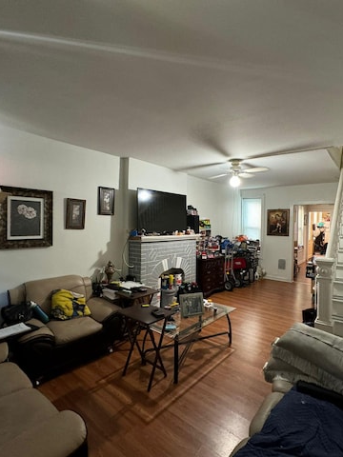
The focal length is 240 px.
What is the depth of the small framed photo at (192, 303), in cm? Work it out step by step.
Endpoints: (191, 293), (191, 317)
Real size ≈ 27.3 cm
Size in pixels = 317 - 293 = 24 px
Depth = focal length × real size / size in pixels = 240 × 27.3 / 24 = 273.0 cm
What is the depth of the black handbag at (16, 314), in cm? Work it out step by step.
Endpoints: (1, 316), (31, 310)
Real size ≈ 32.2 cm
Size in pixels = √((31 - 1)² + (316 - 310)²) = 31 px
Depth = focal length × real size / size in pixels = 240 × 32.2 / 31 = 249.3 cm
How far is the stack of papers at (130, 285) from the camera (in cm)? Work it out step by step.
Endpoints: (119, 285), (144, 285)
Real size ≈ 36.4 cm
Size in pixels = 144 - 119 = 25 px
Depth = focal length × real size / size in pixels = 240 × 36.4 / 25 = 349.4 cm
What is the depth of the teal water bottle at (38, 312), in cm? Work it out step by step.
Endpoints: (29, 302), (47, 322)
Real size ≈ 29.9 cm
Size in pixels = √((47 - 29)² + (322 - 302)²) = 27 px
Depth = focal length × real size / size in pixels = 240 × 29.9 / 27 = 265.8 cm
